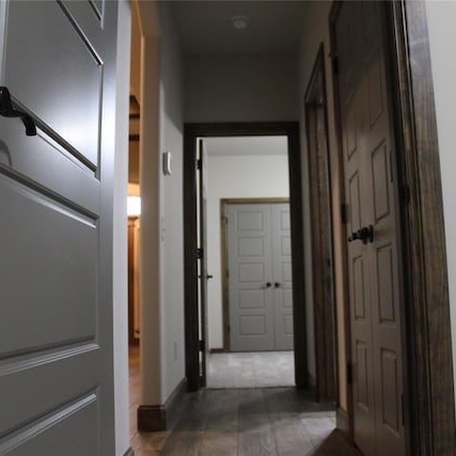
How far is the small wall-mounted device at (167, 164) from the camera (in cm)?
323.4
